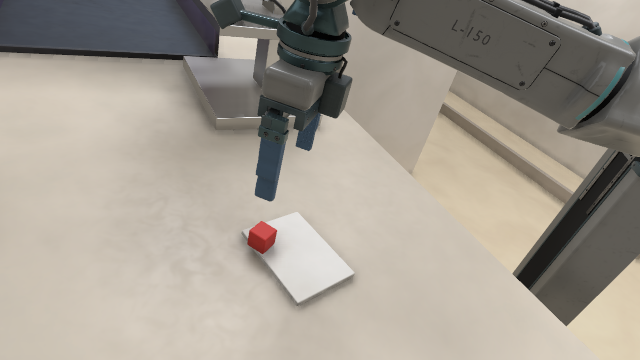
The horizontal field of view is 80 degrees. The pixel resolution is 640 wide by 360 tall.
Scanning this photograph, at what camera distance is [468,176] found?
2487 millimetres

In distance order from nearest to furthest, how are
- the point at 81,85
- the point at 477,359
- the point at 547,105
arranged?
the point at 547,105 → the point at 477,359 → the point at 81,85

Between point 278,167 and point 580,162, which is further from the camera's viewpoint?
point 580,162

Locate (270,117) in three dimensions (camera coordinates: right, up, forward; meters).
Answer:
(-0.044, 0.055, 0.338)

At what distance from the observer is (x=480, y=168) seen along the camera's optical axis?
2617mm

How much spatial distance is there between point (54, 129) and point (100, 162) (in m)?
0.12

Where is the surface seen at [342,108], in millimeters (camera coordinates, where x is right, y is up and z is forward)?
(23, 72, 386)

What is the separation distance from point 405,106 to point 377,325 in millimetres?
1635

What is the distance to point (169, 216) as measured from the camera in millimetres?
544

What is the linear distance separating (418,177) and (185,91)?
1.74 m

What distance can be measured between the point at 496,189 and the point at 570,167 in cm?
95.1

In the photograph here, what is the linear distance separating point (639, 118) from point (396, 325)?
1.093 feet

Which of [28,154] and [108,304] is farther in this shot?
[28,154]

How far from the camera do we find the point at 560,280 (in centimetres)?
89.1

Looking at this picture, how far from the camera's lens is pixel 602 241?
2.665 ft

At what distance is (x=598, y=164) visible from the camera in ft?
2.87

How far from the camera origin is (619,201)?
0.76 meters

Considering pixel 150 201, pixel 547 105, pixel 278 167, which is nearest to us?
pixel 547 105

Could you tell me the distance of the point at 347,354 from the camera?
0.43 metres

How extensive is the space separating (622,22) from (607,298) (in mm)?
1888

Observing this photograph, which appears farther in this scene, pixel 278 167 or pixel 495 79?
pixel 278 167

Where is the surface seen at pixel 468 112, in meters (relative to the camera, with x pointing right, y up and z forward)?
(1.351, 0.614, 3.466)

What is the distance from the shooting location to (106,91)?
0.79 metres
